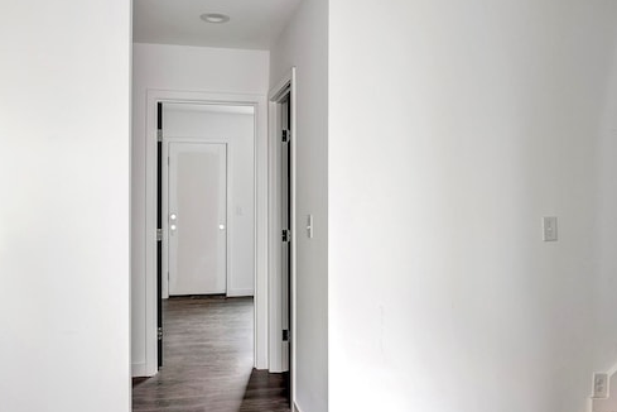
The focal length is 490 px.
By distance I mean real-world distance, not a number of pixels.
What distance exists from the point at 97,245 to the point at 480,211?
175 cm

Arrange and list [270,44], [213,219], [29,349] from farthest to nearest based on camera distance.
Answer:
[213,219], [270,44], [29,349]

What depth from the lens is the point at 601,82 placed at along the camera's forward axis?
257 centimetres

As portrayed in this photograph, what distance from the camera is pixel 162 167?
3720 mm

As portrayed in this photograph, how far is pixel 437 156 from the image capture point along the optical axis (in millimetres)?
2359

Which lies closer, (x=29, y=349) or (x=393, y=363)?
(x=29, y=349)

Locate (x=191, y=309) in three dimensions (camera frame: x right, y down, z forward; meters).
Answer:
(-1.41, 1.23, 5.84)

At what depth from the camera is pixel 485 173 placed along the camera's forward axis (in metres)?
2.41

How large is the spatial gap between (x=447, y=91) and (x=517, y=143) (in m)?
0.44

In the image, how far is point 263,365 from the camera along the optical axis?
3.76 m

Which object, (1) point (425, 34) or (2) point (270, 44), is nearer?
(1) point (425, 34)

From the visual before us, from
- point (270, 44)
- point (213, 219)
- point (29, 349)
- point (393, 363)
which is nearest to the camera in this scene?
point (29, 349)

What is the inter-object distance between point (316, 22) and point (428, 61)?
1.93 ft

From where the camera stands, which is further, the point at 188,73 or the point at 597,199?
the point at 188,73

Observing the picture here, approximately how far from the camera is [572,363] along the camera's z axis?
2.51 m

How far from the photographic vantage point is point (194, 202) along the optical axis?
21.5 ft

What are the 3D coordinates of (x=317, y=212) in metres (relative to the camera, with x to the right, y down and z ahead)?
(0.04, 0.03, 2.43)

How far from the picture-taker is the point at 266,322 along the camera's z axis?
375cm

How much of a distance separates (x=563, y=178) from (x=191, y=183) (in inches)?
194

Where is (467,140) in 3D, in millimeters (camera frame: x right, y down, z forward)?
(758, -310, 2393)

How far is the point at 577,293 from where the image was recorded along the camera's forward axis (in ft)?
8.29

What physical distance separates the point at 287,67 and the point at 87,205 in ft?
5.31

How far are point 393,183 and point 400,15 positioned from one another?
781 millimetres
